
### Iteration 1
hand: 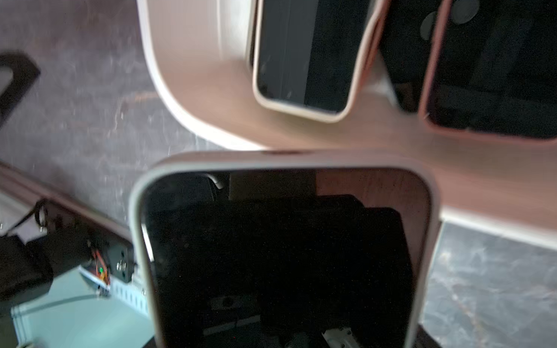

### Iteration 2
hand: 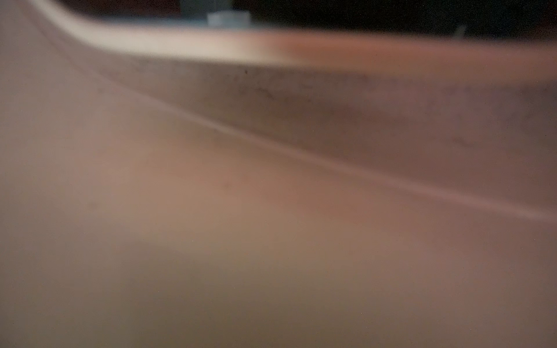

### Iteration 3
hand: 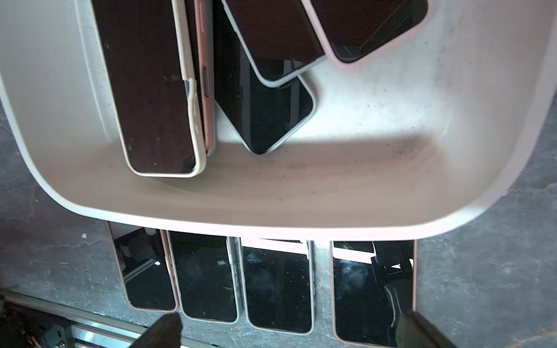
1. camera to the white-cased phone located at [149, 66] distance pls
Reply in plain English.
The estimated depth of the white-cased phone located at [149, 66] from the camera is 19.7 cm.
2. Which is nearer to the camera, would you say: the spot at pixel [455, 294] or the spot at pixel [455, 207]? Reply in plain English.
Between the spot at pixel [455, 294] and the spot at pixel [455, 207], the one that comes first in depth is the spot at pixel [455, 207].
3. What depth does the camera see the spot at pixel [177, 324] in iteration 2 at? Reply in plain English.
The spot at pixel [177, 324] in iteration 2 appears at a camera distance of 7.0 cm.
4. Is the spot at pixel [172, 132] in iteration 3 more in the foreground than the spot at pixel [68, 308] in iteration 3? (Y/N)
Y.
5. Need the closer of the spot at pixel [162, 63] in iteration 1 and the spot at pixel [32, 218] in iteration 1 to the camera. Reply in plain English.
Between the spot at pixel [162, 63] in iteration 1 and the spot at pixel [32, 218] in iteration 1, the one that comes first in depth is the spot at pixel [162, 63] in iteration 1.
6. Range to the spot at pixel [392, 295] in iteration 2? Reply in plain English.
The range from the camera to the spot at pixel [392, 295] in iteration 2 is 6.6 cm.
